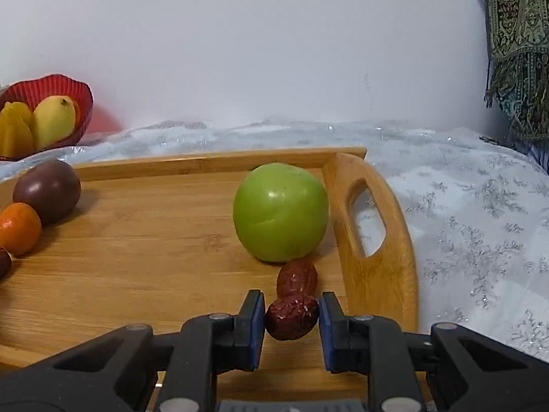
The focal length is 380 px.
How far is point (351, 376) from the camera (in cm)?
13.8
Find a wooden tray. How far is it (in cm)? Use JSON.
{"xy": [150, 248], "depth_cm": 25.2}
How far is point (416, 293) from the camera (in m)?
0.169
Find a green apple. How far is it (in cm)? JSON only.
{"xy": [280, 202], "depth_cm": 21.0}
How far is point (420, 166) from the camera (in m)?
0.396
